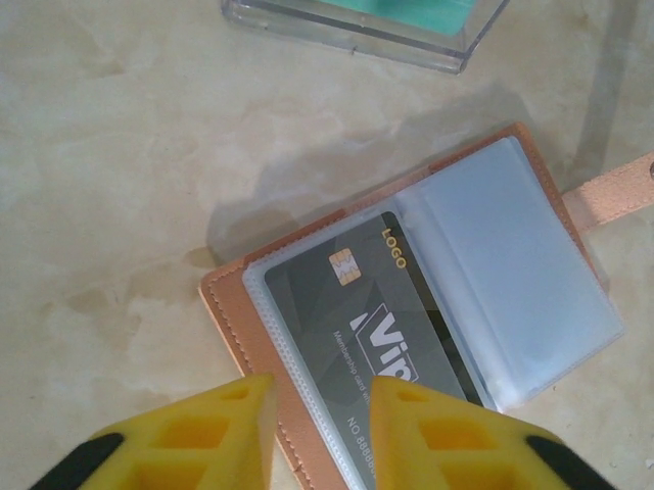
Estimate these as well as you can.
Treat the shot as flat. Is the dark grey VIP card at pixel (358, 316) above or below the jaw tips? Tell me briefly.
The dark grey VIP card at pixel (358, 316) appears above the jaw tips in the shot.

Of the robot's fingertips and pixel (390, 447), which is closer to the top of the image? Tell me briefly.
The robot's fingertips are nearer the top of the image than pixel (390, 447).

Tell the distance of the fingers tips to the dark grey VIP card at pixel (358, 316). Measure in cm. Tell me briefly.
4.6 cm away.

